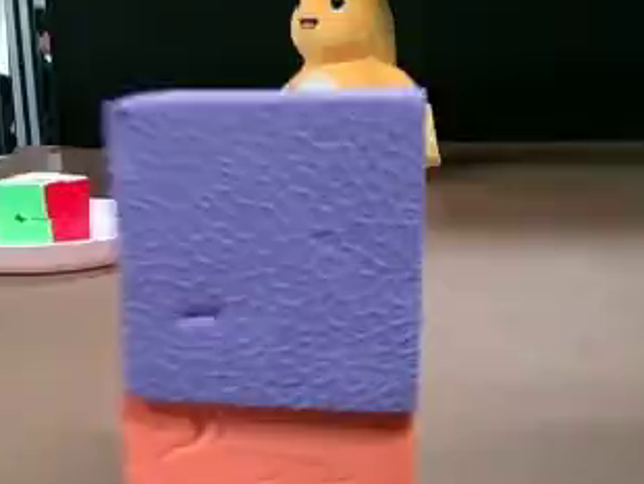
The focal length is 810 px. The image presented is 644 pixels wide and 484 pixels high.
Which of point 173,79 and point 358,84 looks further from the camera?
point 173,79

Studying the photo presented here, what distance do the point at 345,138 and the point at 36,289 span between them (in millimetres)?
381

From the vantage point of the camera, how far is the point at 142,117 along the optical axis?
0.153 metres

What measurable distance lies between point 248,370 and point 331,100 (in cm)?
5.6

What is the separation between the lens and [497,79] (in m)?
1.406

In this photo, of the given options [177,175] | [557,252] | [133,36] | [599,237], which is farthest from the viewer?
[133,36]

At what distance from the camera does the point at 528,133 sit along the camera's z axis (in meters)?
1.429

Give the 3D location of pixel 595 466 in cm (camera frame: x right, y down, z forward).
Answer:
(8.9, 7.4, 26.3)

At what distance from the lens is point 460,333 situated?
39.6cm

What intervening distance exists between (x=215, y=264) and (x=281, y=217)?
0.054 ft

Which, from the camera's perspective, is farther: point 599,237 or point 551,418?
point 599,237

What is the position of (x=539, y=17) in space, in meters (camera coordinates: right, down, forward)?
(0.364, -0.376, 1.391)

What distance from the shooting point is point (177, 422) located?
6.61 inches

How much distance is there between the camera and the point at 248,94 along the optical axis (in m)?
0.155

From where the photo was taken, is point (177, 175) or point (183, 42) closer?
point (177, 175)

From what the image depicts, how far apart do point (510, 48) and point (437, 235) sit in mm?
862

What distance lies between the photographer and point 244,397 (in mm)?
162

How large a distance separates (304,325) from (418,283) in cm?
2.4

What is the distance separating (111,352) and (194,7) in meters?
1.089

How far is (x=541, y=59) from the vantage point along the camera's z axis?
140.4 centimetres

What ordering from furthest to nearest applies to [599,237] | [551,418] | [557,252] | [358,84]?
1. [358,84]
2. [599,237]
3. [557,252]
4. [551,418]

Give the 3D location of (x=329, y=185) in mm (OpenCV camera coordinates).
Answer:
(1, -10, 151)

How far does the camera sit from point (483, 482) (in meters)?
0.251
